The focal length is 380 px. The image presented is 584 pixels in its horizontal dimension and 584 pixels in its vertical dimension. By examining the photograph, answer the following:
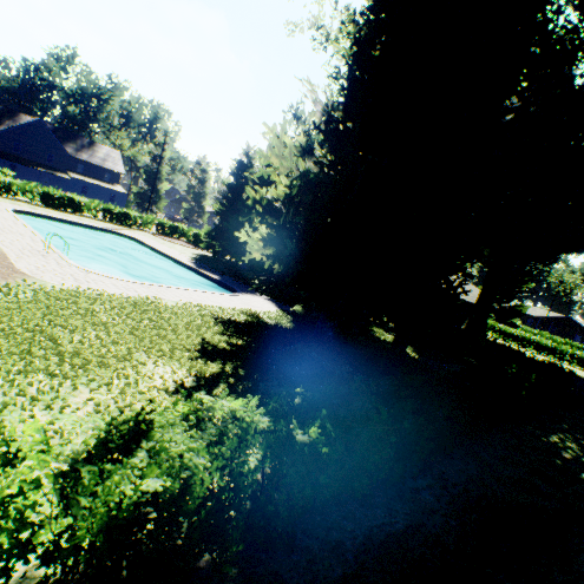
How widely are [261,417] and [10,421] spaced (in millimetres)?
4108

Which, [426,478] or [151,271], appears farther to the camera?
[151,271]

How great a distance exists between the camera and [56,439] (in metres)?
5.76

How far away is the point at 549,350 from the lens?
45.9m

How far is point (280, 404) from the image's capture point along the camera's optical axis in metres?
5.60

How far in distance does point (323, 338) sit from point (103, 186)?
6682cm

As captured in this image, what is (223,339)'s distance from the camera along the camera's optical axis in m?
13.3

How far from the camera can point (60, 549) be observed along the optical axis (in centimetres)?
278

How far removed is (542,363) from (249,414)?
67.9ft

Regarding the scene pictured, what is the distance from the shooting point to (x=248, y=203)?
50.8 feet

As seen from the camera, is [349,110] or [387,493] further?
[349,110]

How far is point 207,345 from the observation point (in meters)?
12.1

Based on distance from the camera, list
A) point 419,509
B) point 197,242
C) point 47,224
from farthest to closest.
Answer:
point 197,242, point 47,224, point 419,509

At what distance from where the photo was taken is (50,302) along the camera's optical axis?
11347 mm

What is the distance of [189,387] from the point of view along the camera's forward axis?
8.86 m

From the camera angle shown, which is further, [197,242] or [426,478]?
[197,242]

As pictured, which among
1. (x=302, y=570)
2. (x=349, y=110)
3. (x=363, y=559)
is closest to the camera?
(x=302, y=570)

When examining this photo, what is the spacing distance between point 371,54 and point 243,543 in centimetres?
1658

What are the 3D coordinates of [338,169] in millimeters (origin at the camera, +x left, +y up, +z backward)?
(-2083, 5624, -17477)

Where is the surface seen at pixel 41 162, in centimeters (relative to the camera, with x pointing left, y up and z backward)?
(4431, 2293, -6587)

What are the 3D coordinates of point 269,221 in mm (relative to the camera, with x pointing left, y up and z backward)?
(1006, 3087, -16525)

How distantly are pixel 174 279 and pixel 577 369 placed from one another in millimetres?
43903

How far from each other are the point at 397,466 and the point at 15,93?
94315 millimetres
